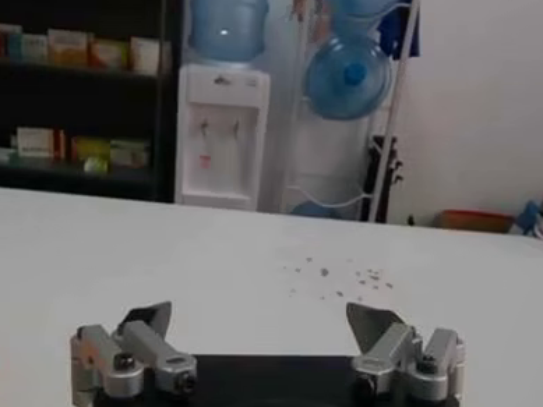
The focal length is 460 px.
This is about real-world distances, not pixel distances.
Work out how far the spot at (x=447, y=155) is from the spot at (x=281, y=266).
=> 5.3 ft.
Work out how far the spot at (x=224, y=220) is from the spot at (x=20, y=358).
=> 1.0 ft.
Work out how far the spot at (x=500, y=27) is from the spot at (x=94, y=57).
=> 5.0 ft.
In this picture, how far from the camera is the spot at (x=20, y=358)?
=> 1.1 ft.
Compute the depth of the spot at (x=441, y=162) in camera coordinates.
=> 6.4 ft.
